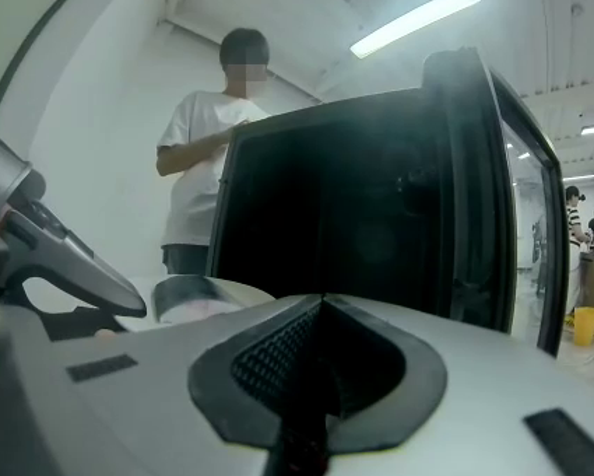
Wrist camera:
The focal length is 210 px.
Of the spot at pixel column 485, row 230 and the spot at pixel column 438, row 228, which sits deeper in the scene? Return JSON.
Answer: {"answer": "spot at pixel column 438, row 228"}
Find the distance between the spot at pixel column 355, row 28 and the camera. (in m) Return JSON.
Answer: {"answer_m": 1.34}
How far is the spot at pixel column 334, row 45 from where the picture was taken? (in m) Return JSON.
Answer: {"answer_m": 1.60}
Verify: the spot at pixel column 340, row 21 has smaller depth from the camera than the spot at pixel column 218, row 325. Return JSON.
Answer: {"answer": false}
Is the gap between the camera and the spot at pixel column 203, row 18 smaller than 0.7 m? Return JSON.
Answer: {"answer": false}
